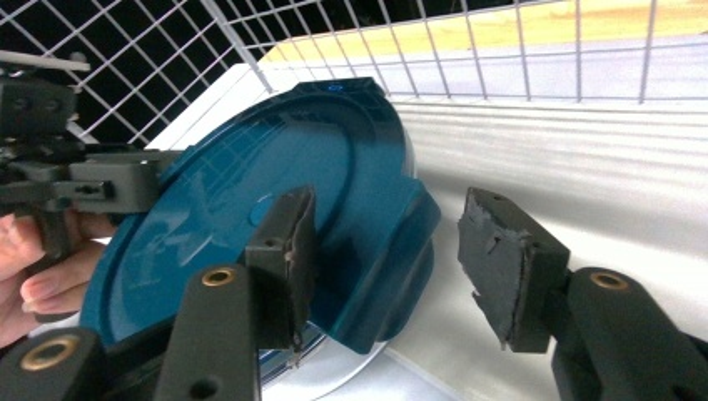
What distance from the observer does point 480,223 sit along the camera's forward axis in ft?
0.303

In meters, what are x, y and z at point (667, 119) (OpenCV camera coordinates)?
(0.140, -0.036, 0.160)

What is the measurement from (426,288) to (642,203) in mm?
92

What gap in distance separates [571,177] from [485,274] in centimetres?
10.2

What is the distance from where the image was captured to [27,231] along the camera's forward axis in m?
0.173

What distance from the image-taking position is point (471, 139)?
206 mm

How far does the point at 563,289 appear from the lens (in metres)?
0.071

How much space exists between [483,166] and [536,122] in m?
0.038

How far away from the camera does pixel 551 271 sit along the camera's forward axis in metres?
0.071

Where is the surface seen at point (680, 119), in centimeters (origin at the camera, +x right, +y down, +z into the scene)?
(14.3, -3.6, 15.7)

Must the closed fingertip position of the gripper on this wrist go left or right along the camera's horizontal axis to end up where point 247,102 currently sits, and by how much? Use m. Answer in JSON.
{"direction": "left", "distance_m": 0.133}

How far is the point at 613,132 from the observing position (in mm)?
168

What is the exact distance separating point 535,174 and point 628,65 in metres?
0.089

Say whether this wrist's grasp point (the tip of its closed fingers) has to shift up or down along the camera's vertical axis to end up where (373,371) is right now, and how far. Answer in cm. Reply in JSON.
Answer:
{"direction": "down", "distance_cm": 6.8}

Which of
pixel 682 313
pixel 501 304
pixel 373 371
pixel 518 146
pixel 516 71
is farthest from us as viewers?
pixel 516 71

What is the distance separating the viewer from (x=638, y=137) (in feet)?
0.528

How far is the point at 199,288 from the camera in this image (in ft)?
0.208

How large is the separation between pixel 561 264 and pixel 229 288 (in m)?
0.064

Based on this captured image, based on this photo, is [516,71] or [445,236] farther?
[516,71]

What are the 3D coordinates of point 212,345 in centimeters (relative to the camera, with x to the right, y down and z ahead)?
(-2.0, 2.0, 5.1)

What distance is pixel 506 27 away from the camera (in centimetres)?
28.0

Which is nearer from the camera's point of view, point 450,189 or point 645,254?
point 645,254

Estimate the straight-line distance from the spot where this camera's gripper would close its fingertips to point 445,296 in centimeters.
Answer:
6.3

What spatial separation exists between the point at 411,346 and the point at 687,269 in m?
0.100

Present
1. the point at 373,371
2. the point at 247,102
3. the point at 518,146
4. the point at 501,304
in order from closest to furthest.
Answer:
the point at 501,304
the point at 373,371
the point at 518,146
the point at 247,102

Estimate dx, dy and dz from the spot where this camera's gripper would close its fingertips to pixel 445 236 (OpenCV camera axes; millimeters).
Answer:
(35, 9, 62)

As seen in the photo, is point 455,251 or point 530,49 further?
point 530,49
